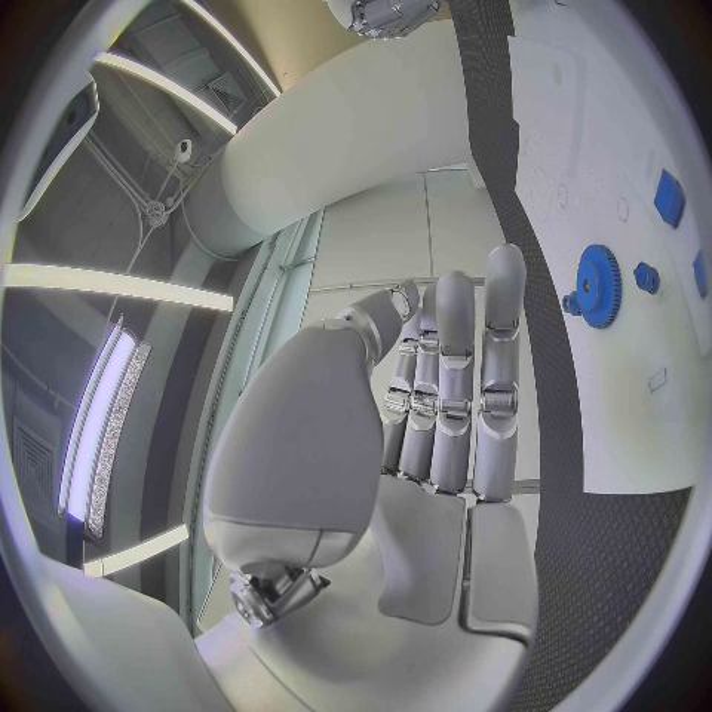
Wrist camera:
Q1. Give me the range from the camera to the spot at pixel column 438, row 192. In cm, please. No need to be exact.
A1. 128 centimeters.

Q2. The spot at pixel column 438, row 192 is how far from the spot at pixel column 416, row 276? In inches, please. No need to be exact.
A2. 27 inches.

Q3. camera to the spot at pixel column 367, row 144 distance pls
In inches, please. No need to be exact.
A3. 34 inches.

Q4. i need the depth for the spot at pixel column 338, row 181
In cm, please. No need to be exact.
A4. 107 centimeters.

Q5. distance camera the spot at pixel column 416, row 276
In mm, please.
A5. 1142 millimeters.

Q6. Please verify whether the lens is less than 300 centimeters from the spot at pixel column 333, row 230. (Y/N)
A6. Y.

